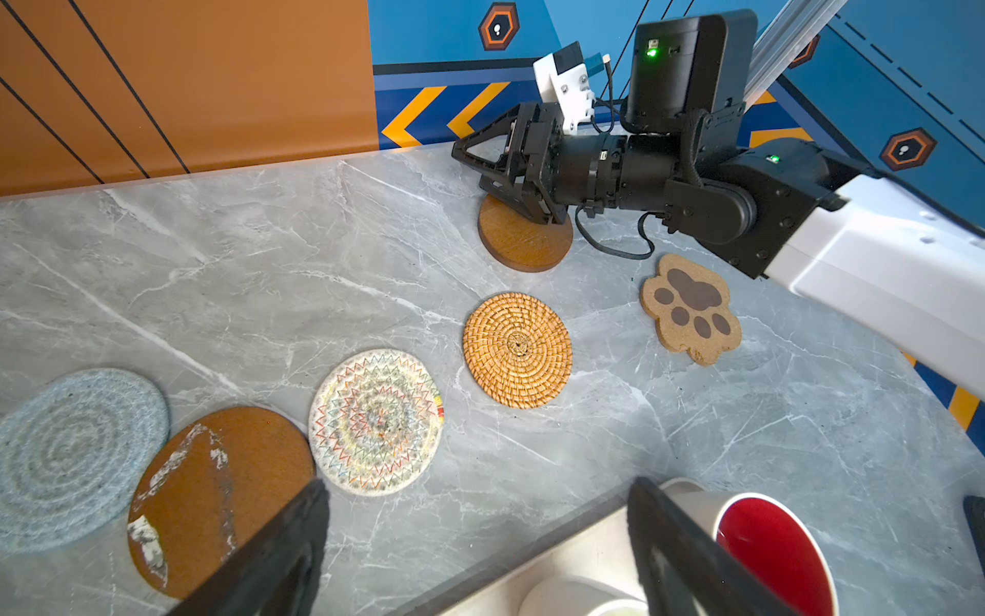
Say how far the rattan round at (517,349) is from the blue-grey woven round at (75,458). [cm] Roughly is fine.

33 centimetres or so.

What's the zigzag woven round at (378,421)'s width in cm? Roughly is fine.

Approximately 10 centimetres.

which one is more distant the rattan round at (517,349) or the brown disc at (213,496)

The rattan round lies farther out.

